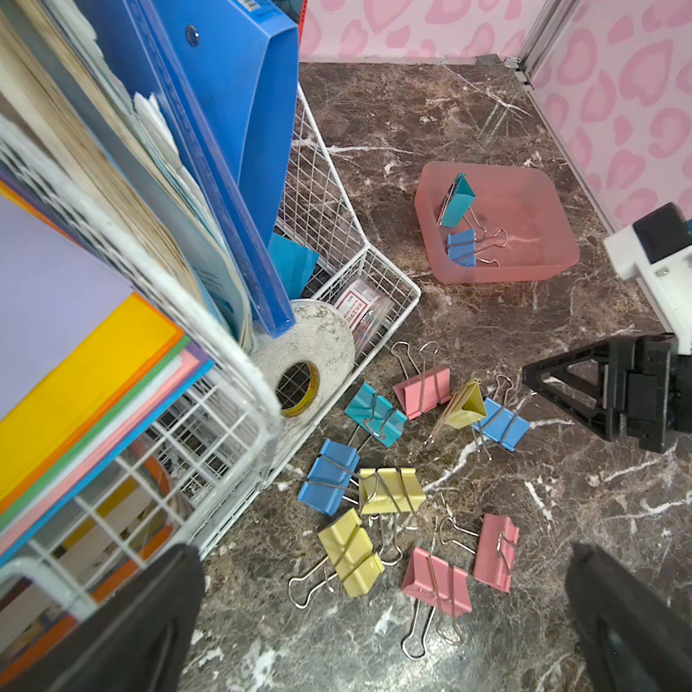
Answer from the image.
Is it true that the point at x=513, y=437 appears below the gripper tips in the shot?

no

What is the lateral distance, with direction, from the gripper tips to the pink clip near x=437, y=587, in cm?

right: 4.2

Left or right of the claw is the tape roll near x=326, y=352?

left

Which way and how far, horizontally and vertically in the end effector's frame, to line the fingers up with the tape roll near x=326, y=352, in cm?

left: 4.4, down: 4.9

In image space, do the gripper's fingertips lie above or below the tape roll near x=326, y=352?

below

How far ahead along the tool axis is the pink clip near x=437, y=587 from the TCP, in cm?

12.8

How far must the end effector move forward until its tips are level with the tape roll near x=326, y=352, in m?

0.197

